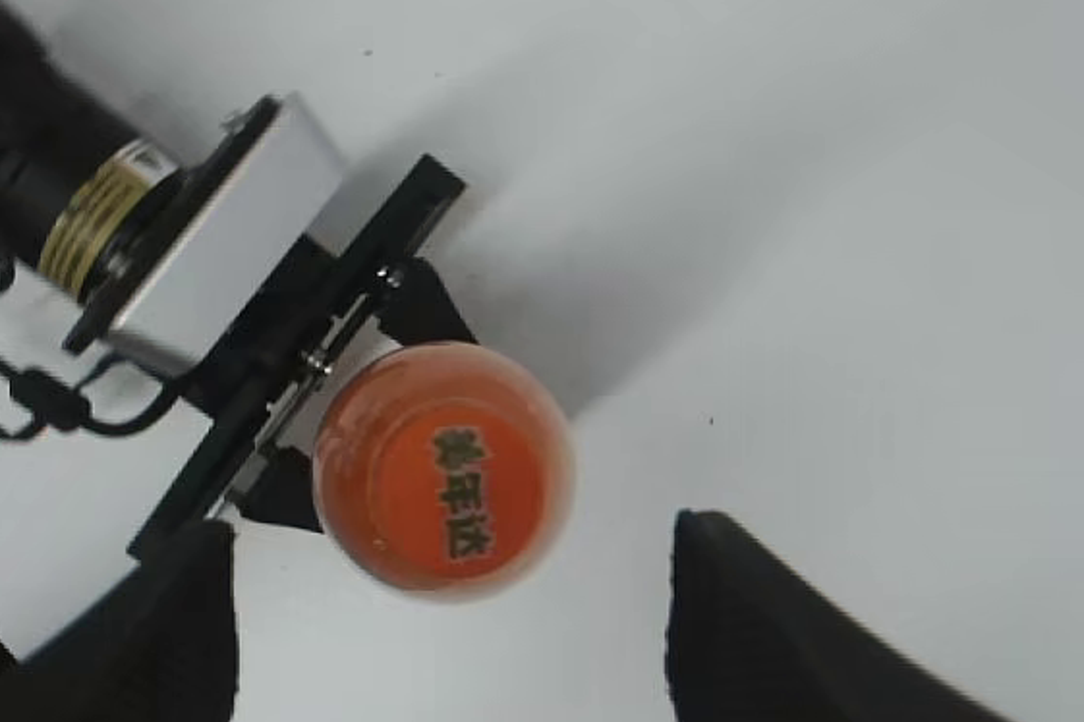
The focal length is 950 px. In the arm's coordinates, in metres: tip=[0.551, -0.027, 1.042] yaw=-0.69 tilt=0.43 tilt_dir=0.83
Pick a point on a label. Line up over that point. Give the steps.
Label: pixel (103, 203)
Going straight down, the gripper lands at: (454, 552)
Offset right in the image ≈ -0.099 m
Offset up in the image ≈ 0.082 m
Image right, in the arm's axes = (cos(yaw), sin(yaw)) = (cos(-0.69), sin(-0.69)) = (0.771, -0.637)
Image up, in the arm's axes = (-sin(yaw), cos(yaw)) = (0.637, 0.771)
Move = offset right * image right + offset up * image up = -0.099 * (0.771, -0.637) + 0.082 * (0.637, 0.771) = (-0.024, 0.126) m
Target = tip + move = (0.551, -0.027) + (-0.024, 0.126) = (0.527, 0.099) m
Length of the move = sqrt((-0.024)^2 + 0.126^2) = 0.128 m
Lined up already (within 0.02 m)? 0.128 >= 0.02, so no
